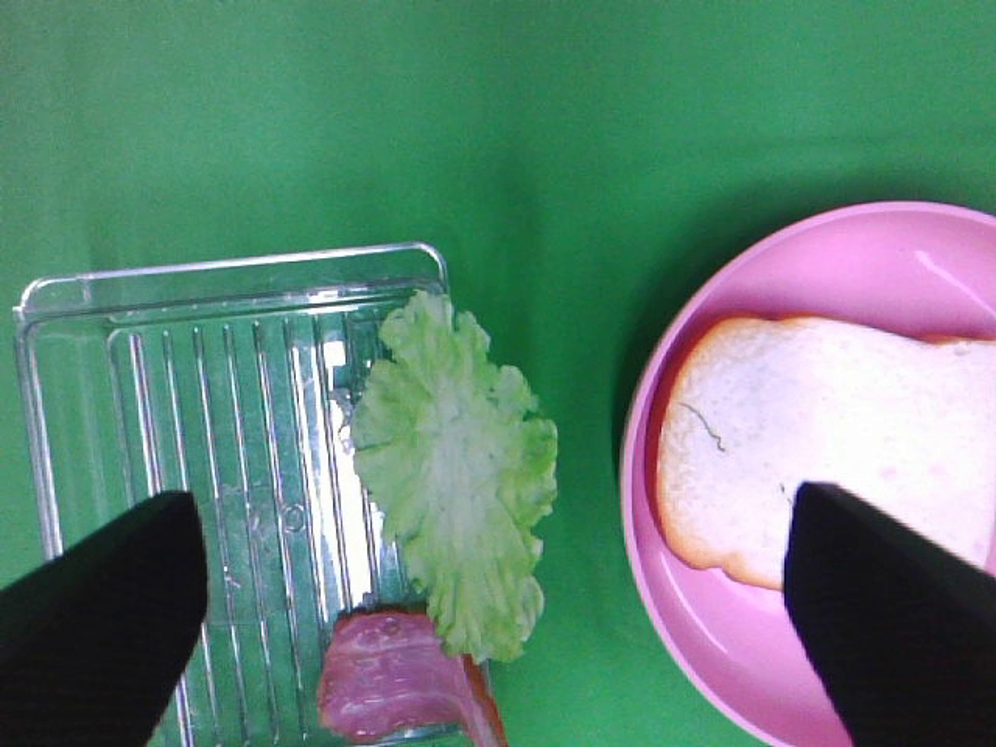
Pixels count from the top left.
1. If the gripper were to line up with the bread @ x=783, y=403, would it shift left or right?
right
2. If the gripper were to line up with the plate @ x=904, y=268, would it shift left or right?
right
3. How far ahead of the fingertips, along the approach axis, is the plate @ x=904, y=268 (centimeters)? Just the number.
18.4
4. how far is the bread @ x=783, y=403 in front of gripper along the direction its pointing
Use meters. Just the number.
0.152
